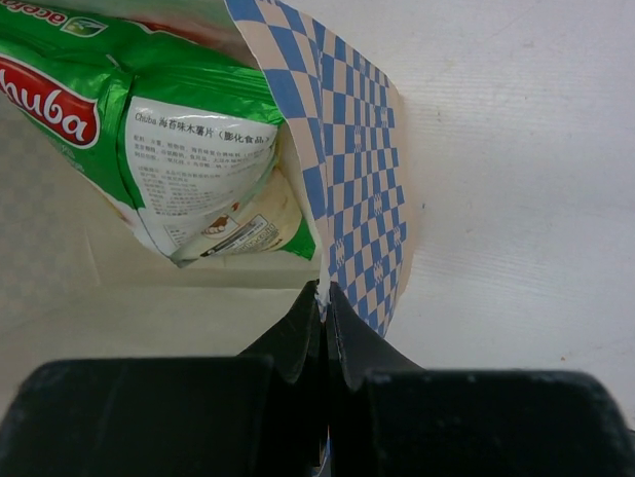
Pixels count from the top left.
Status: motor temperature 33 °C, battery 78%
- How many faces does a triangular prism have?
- Five
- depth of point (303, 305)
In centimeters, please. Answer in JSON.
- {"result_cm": 11.8}
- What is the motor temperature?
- 33 °C
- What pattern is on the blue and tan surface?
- Checkered
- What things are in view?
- A green snack bag, a checkered box or bag holding it, a white surface and dark gripper fingers.
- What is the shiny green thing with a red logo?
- A bag of chips
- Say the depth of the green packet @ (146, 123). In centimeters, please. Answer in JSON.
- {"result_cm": 17.8}
